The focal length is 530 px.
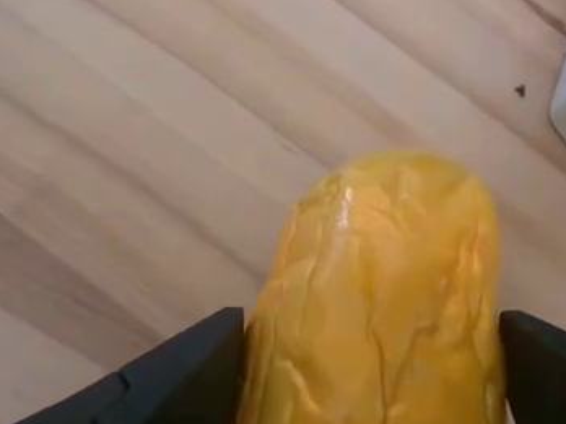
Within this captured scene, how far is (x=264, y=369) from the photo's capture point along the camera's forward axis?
3.73 inches

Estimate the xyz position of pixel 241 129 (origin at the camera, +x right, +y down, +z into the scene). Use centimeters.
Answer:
(-1.1, -2.4, 15.4)

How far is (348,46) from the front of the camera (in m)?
0.17

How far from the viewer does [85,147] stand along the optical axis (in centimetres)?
14.8

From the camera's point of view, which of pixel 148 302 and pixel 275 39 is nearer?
pixel 148 302

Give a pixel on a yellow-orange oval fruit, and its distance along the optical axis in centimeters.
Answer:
[376,317], 9.3 centimeters

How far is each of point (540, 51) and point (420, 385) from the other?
0.456ft

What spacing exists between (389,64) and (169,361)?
0.12 meters

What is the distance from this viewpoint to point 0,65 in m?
0.15

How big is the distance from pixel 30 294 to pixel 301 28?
10.9 cm

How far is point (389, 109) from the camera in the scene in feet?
0.53

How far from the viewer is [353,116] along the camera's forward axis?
0.16 m

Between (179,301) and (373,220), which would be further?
(179,301)

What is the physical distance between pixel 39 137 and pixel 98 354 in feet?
0.20

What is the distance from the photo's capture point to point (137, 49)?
16.0cm

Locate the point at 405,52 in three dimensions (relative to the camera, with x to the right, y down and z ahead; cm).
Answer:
(4.0, -5.1, 17.0)

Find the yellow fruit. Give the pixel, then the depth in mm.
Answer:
[287, 348], 93 mm

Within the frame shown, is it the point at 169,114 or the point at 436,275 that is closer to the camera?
the point at 436,275

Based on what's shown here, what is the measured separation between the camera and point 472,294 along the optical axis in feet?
0.32
